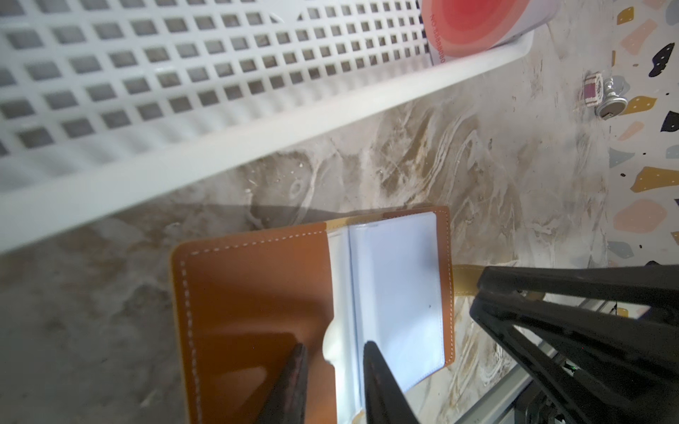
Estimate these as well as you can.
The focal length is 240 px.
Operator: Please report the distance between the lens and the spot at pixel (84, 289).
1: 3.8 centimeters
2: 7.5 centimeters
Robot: 2
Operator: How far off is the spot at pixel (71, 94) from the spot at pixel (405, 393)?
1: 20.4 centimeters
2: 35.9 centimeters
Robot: 1
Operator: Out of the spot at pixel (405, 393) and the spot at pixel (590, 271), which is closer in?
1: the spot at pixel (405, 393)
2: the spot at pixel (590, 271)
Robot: 2
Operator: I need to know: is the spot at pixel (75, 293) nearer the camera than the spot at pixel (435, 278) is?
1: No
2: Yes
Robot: 2
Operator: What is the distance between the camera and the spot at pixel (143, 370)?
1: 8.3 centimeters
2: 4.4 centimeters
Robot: 1
